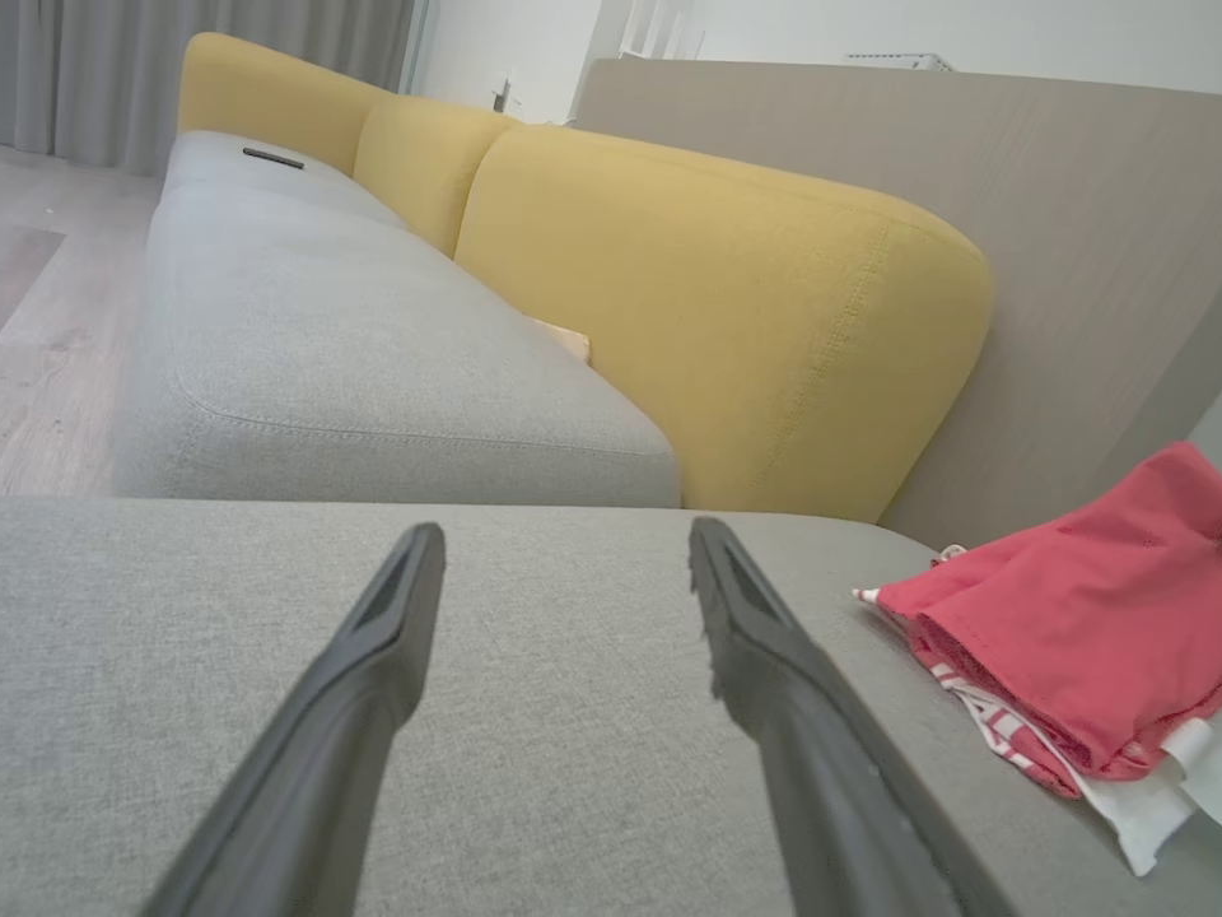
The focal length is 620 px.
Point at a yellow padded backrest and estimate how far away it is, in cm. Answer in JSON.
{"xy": [774, 294], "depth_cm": 71.0}
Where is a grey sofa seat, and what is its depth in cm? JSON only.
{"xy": [28, 657], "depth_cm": 19.6}
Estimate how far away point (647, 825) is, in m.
0.209
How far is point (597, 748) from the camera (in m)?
0.232
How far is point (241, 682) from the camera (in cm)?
21.3
